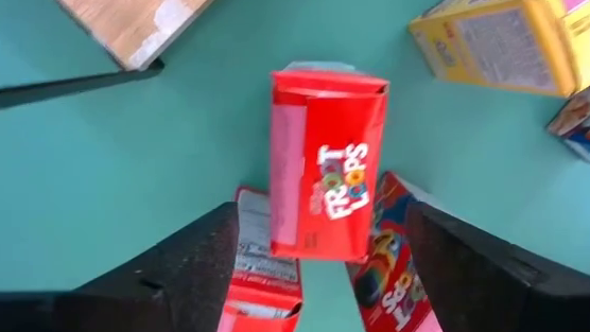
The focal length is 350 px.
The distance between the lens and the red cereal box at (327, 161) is 0.133 meters.
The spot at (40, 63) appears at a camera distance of 0.234 meters.
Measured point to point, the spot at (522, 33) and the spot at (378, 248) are 0.147 meters apart.
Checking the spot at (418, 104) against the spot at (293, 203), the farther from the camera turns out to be the spot at (418, 104).
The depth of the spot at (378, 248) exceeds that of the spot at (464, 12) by 0.069 meters.
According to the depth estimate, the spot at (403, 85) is 0.248 meters from the camera.
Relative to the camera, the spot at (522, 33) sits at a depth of 0.128 meters.
